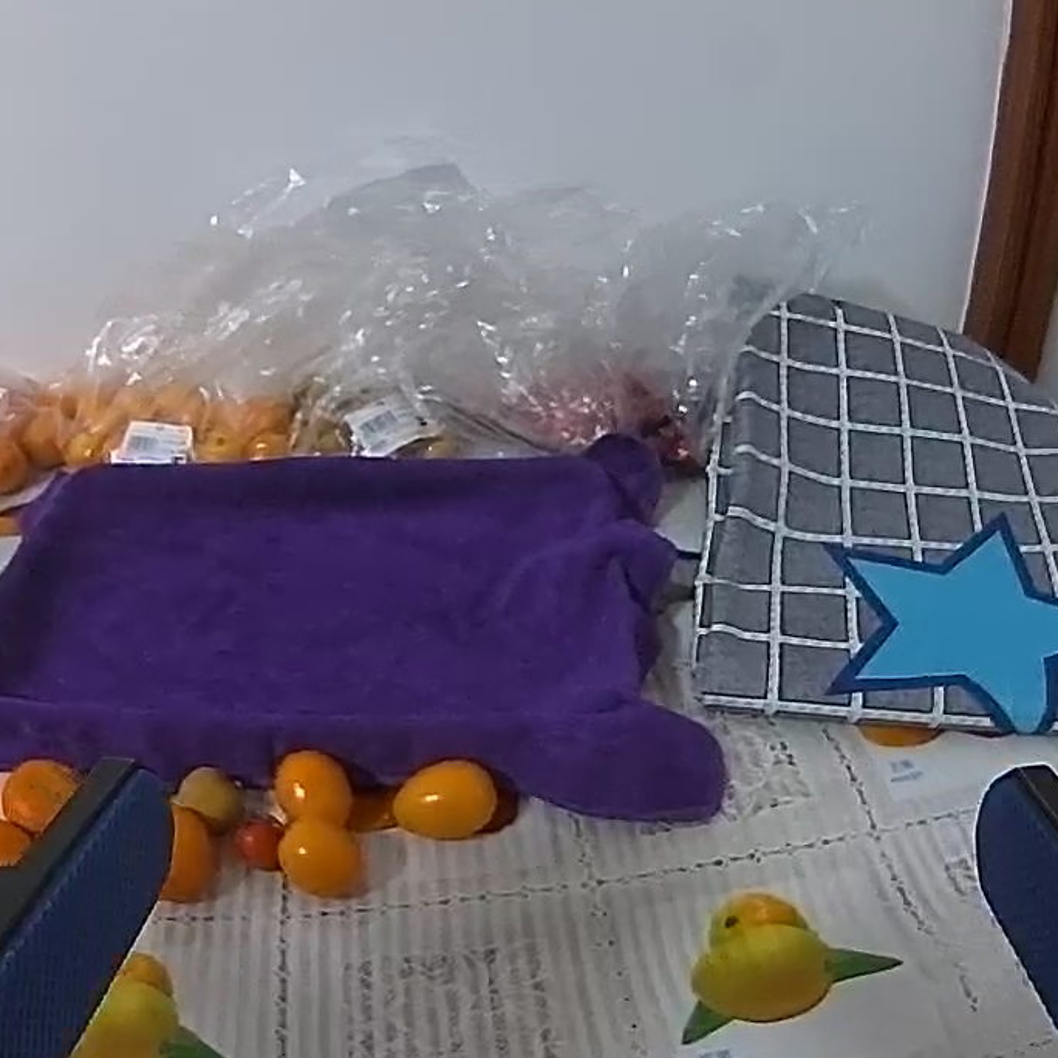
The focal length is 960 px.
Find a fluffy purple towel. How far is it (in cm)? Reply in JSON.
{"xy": [174, 619], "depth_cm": 47.6}
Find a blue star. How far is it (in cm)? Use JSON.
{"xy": [964, 619], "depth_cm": 45.4}
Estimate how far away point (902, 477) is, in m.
0.536
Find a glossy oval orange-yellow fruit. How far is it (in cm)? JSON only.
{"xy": [449, 800], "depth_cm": 36.6}
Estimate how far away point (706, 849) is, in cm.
36.9
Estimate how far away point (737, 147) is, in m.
0.655
